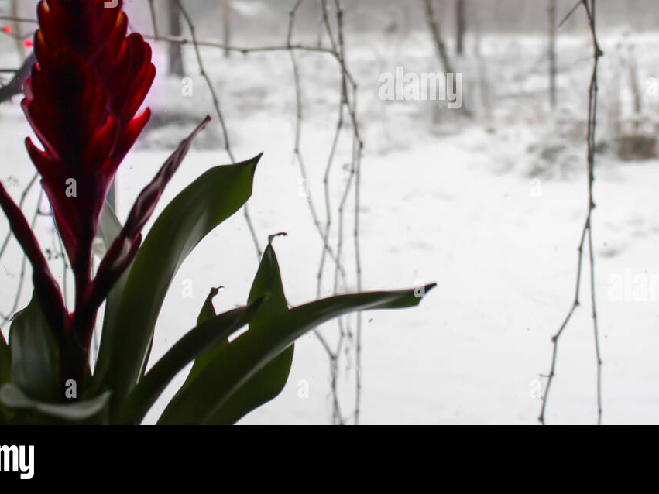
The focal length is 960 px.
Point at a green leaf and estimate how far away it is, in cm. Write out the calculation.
Location: (262, 350)
Opposite edges: (159, 420), (433, 283)
Size in the image = sqrt((433 - 159)**2 + (420 - 283)**2) = 306 px
Actual size ~ 20.7 cm
Distance from the camera = focal length * actual size / size in the image = 960 * 20.7 / 306 = 64.9 cm
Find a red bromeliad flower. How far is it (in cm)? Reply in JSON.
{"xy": [82, 129], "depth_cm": 61.7}
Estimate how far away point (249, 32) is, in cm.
107.8
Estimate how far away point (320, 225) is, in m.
1.027
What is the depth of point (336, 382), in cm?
100.9
